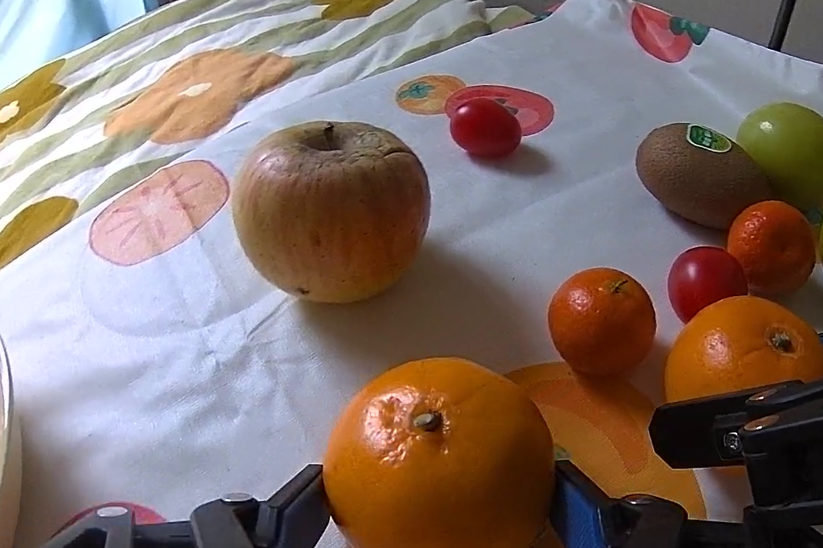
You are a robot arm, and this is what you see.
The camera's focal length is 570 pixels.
Measured from the camera, the closer of the kiwi at (698, 176) and the wrinkled apple at (331, 209) is the wrinkled apple.
Between the fruit-print cloth at (158, 336) and the cream oval dish at (2, 382), the one that lies farther from the camera is the fruit-print cloth.
The width of the wrinkled apple at (331, 209) is 7.0 centimeters.
The flowered quilt at (66, 67) lies at roughly 82.2 centimeters from the camera.
